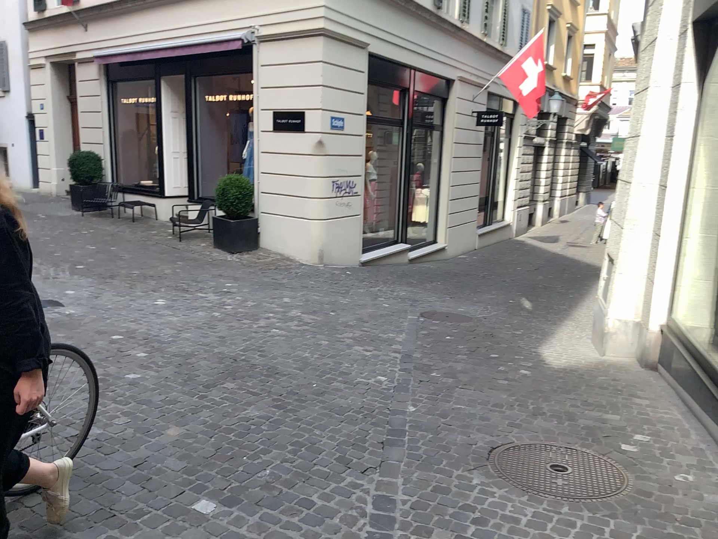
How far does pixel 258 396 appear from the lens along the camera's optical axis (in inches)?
163

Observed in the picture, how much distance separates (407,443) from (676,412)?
2075mm

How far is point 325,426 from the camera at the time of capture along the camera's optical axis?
12.2 ft

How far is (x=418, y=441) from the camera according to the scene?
11.9ft

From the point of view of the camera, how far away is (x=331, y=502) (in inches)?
110

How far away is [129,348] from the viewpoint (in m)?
4.88

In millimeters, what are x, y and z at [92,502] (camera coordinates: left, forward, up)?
(1146, 2625, -1023)

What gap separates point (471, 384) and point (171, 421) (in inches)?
92.4

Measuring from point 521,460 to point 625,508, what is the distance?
2.06ft

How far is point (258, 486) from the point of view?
2.90 m

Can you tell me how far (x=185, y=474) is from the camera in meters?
2.94

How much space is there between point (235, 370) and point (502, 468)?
2209 millimetres

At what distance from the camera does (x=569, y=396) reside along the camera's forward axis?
4.56 m

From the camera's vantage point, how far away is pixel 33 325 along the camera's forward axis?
6.08ft

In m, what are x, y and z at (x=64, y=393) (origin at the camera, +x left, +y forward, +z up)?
(1.86, 3.86, -0.80)

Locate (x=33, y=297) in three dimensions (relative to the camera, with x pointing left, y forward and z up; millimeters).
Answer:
(991, 1852, -86)
